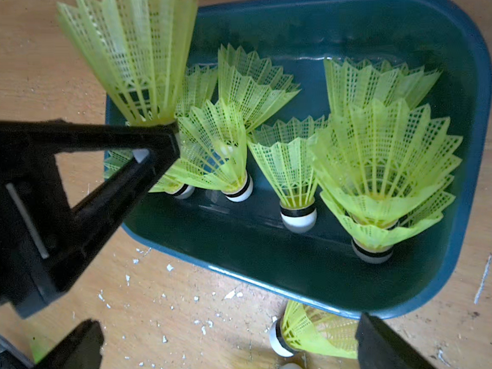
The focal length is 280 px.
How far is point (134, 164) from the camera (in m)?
0.125
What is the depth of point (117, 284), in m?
0.339
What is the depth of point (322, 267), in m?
0.197
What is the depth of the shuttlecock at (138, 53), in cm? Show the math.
True span ≈ 6.0 cm
Opposite edges: (73, 42), (185, 62)
Span in pixels = √((185 − 73)² + (62 − 42)²) = 114 px
Depth = focal length × true span ÷ span in pixels = 280 × 6.0 ÷ 114 = 14.7 cm
